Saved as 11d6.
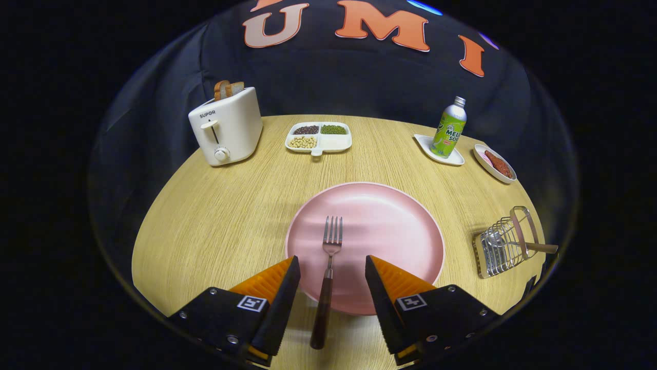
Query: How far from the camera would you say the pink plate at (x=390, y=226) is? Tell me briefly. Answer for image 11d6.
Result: 22.4 centimeters or so.
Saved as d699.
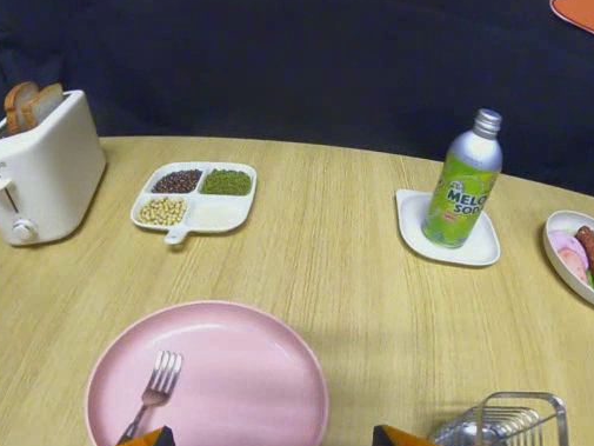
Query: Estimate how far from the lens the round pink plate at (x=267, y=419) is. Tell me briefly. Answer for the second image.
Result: Depth: 27.0 centimeters.
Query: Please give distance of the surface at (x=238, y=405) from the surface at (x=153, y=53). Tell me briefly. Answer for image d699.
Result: Approximately 69.5 centimeters.
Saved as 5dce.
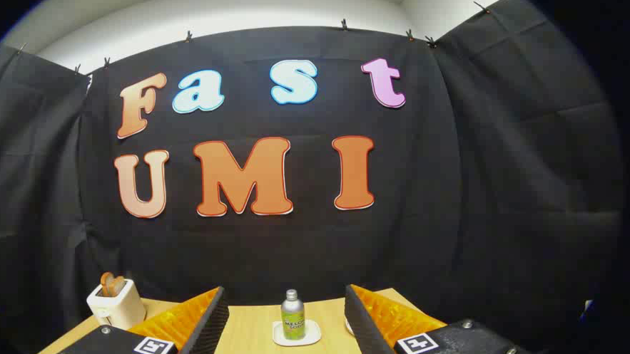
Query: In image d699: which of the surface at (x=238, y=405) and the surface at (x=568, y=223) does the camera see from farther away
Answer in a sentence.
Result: My answer is the surface at (x=568, y=223).
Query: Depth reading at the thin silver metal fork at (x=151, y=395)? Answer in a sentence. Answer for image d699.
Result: I'd estimate 27.6 centimeters.
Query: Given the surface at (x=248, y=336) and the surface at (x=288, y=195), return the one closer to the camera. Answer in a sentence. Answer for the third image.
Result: It's the surface at (x=248, y=336).
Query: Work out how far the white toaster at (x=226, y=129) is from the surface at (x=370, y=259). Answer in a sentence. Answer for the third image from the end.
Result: They're about 33.9 centimeters apart.
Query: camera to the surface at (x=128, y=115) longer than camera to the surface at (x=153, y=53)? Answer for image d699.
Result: yes
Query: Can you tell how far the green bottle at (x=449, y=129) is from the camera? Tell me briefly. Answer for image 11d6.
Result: Around 29.4 centimeters.
